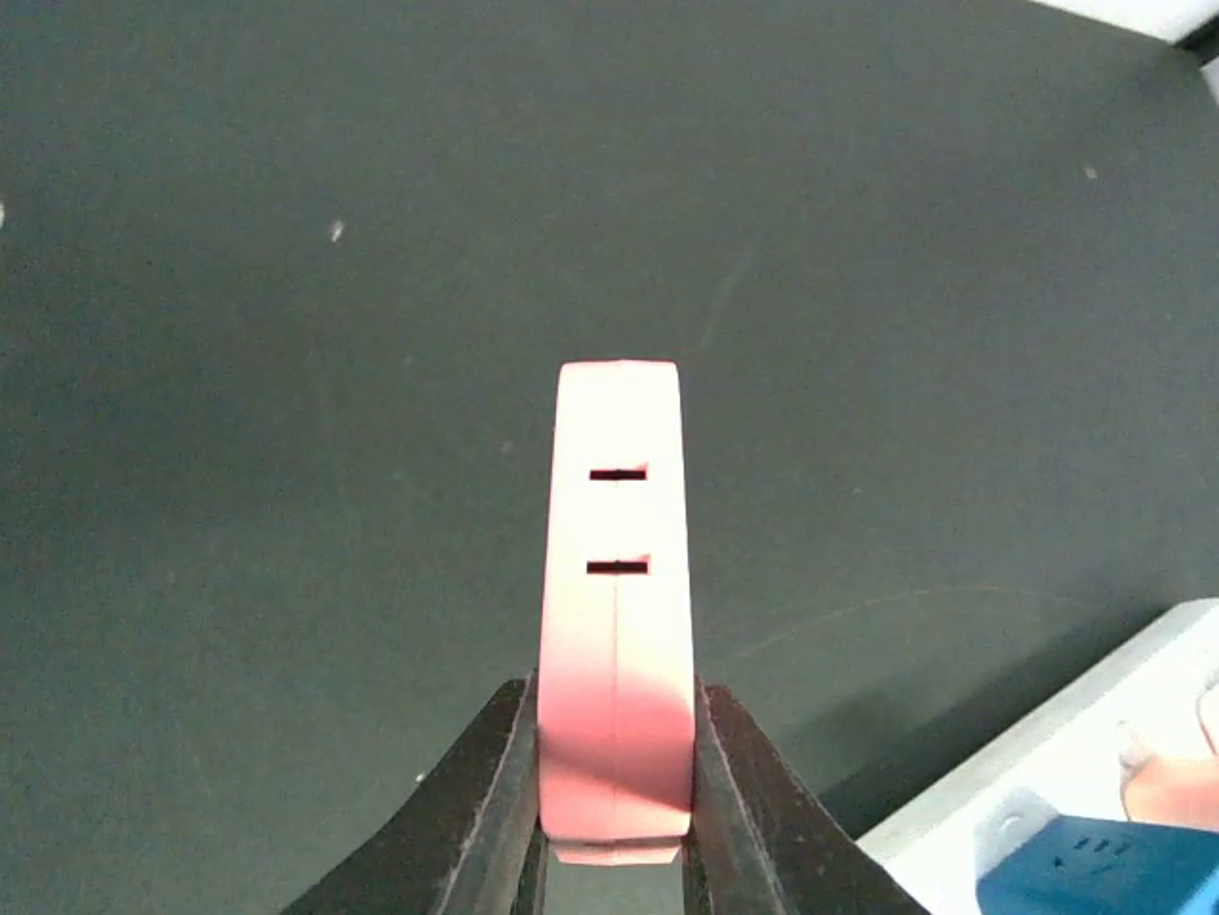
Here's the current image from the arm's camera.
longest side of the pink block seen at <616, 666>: 63 mm.
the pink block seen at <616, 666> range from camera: 79 mm.
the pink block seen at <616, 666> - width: 16 mm.
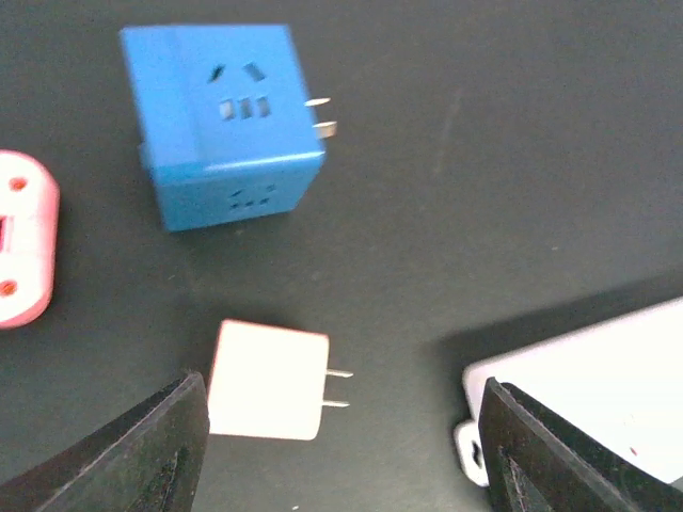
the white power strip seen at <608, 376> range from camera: 210 mm.
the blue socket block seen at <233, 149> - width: 56 mm.
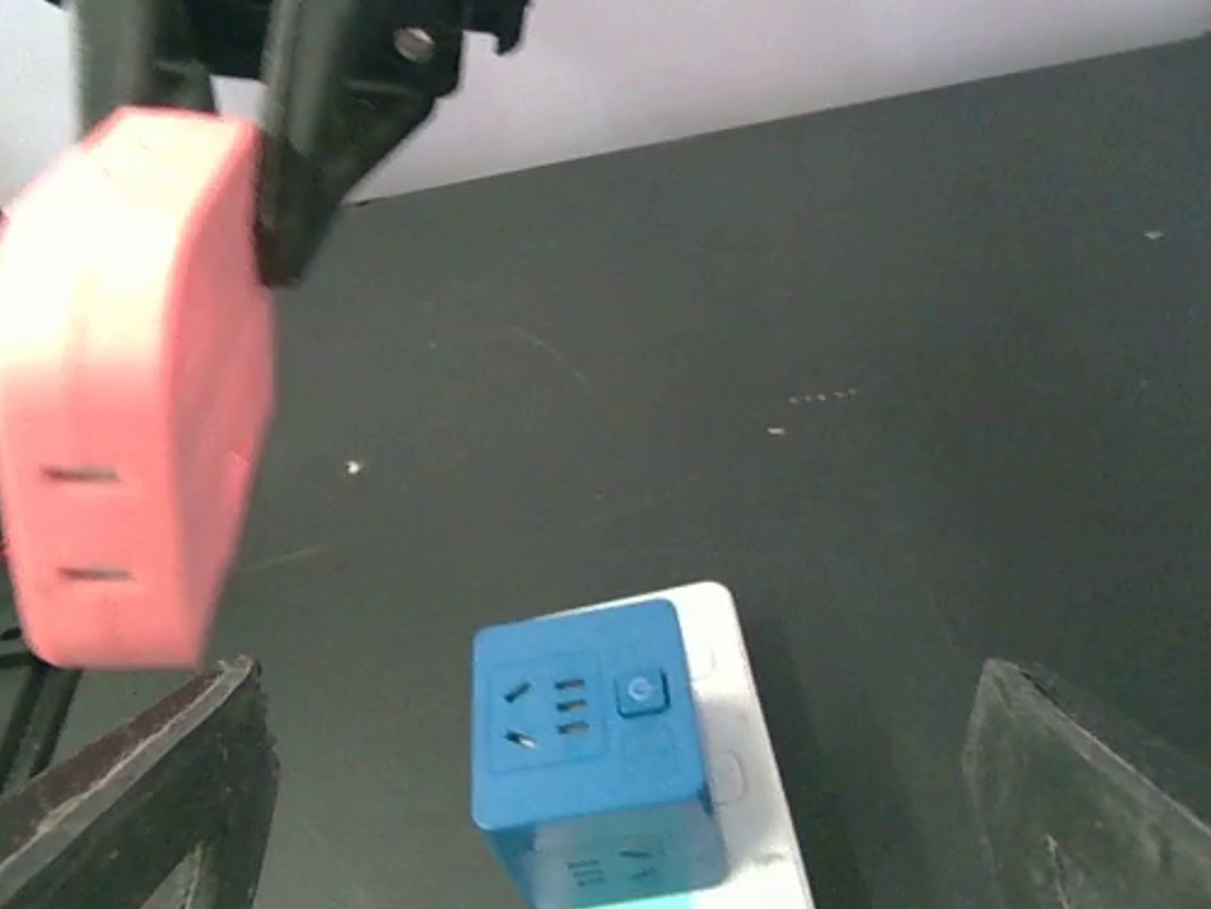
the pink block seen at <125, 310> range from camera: 90 mm.
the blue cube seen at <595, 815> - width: 58 mm.
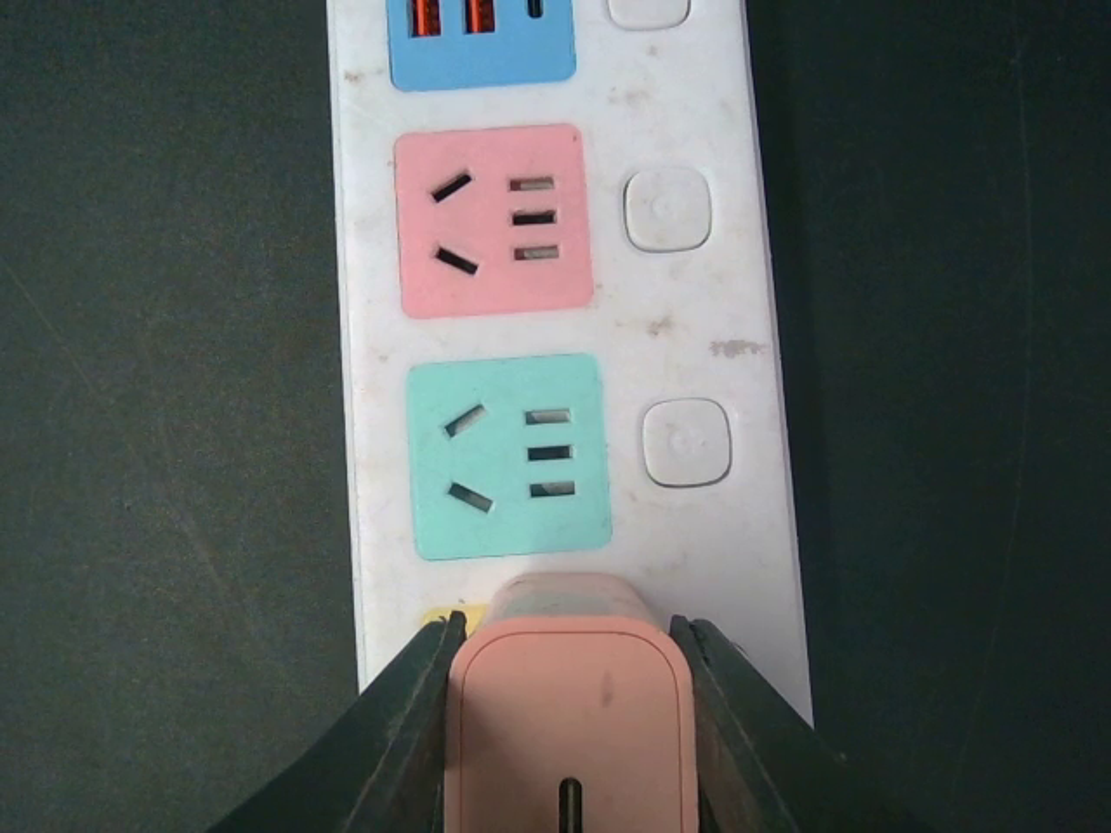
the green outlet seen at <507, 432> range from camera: 119 mm.
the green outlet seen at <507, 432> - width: 34 mm.
